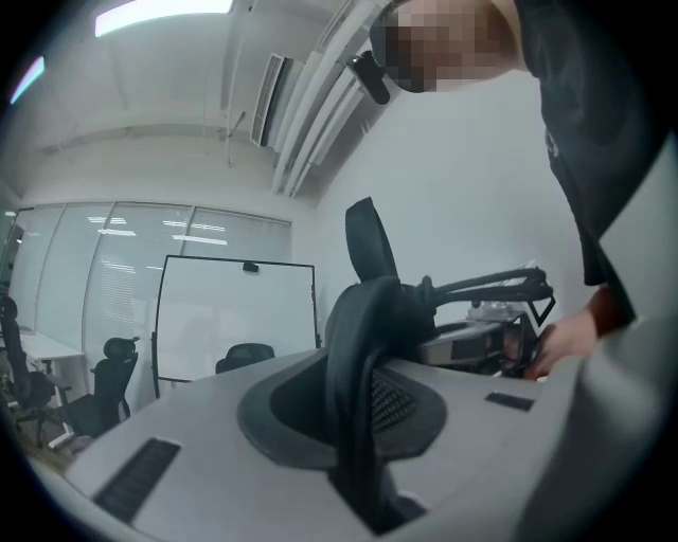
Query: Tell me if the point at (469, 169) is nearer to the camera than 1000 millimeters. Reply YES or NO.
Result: YES
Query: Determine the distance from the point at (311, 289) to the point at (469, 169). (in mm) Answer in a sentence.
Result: The 3D distance between the point at (311, 289) and the point at (469, 169) comes to 1282 millimeters.
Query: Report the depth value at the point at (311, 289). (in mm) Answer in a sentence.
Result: The point at (311, 289) lies at roughly 1325 millimeters from the camera.
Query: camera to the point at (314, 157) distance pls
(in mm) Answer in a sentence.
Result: The camera is separated from the point at (314, 157) by 1350 millimeters.
